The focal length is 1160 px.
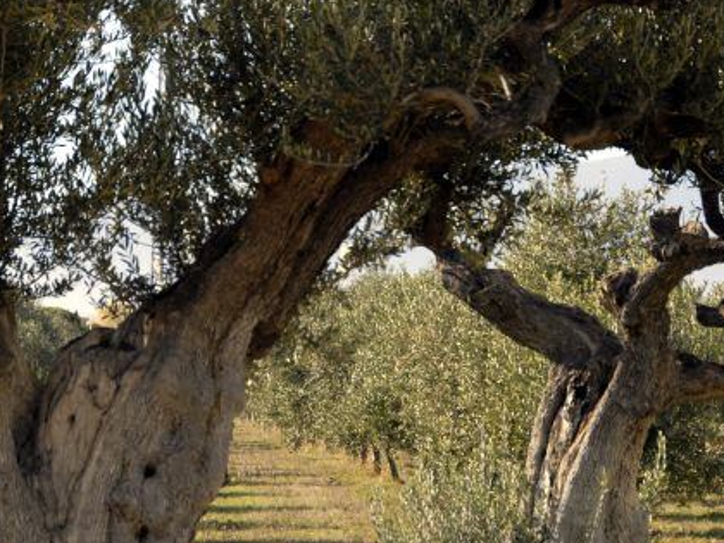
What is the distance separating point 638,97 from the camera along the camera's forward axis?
11.7 m

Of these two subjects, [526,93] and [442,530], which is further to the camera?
[442,530]

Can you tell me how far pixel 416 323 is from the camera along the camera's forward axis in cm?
3982

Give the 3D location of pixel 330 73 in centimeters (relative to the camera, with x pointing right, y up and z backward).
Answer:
(-28, 174, -1022)

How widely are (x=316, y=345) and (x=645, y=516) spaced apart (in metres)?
4.78

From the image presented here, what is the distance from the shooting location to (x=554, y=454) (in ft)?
49.8

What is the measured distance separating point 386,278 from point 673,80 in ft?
171

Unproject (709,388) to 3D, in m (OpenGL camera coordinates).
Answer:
(4.52, -1.53, -14.92)

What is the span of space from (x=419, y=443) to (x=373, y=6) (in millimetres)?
26239

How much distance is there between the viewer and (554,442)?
15.3m

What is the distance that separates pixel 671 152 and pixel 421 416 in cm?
2252

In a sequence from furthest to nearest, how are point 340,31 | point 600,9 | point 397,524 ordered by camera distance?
point 397,524
point 600,9
point 340,31

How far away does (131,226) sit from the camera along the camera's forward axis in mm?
12023

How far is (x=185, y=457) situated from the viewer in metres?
10.7

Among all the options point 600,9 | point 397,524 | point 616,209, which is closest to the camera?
point 600,9

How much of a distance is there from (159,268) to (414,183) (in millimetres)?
3447

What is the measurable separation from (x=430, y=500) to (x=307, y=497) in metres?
32.3

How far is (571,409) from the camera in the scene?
15209 millimetres

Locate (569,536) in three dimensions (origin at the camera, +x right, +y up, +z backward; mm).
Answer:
(2593, -3314, -14375)

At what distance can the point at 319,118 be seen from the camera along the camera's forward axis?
10640 millimetres

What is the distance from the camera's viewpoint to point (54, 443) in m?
10.8

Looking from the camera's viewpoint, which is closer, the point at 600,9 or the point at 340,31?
the point at 340,31

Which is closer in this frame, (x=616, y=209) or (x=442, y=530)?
(x=442, y=530)
